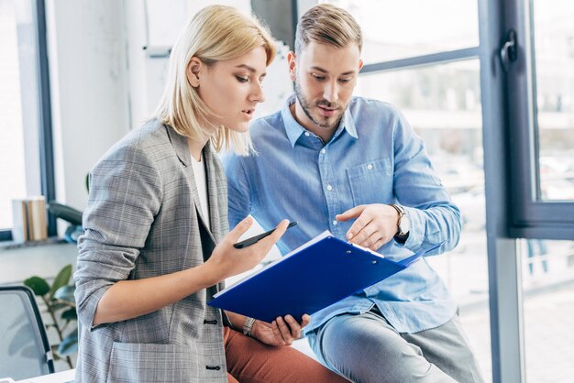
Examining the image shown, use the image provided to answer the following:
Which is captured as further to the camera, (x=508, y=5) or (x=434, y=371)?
(x=508, y=5)

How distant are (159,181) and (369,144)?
0.65m

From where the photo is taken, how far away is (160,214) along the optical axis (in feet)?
3.86

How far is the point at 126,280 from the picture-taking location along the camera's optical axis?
114cm

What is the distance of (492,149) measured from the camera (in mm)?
2002

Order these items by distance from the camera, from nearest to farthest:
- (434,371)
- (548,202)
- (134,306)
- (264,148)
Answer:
(134,306)
(434,371)
(264,148)
(548,202)

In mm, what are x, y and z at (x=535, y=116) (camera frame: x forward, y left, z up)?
(2006, -784, 235)

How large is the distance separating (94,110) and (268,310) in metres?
2.08

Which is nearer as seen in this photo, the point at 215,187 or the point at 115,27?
the point at 215,187

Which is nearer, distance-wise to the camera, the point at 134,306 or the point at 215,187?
the point at 134,306

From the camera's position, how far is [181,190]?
1.21 meters

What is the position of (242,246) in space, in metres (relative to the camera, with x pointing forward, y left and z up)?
(1.09, 0.08, -0.09)

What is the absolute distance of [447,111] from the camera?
228 cm

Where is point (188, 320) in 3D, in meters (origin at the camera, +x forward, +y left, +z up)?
(1.19, 0.18, -0.24)

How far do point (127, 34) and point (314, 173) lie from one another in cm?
184

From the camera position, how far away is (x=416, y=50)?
2348 mm

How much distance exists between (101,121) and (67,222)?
530 millimetres

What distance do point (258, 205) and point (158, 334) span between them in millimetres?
561

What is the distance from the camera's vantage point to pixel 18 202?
2.86m

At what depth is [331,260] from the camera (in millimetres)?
1104

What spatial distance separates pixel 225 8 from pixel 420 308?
0.84 meters

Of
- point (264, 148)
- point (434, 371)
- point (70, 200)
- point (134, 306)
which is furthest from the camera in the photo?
point (70, 200)

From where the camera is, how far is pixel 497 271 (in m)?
2.04
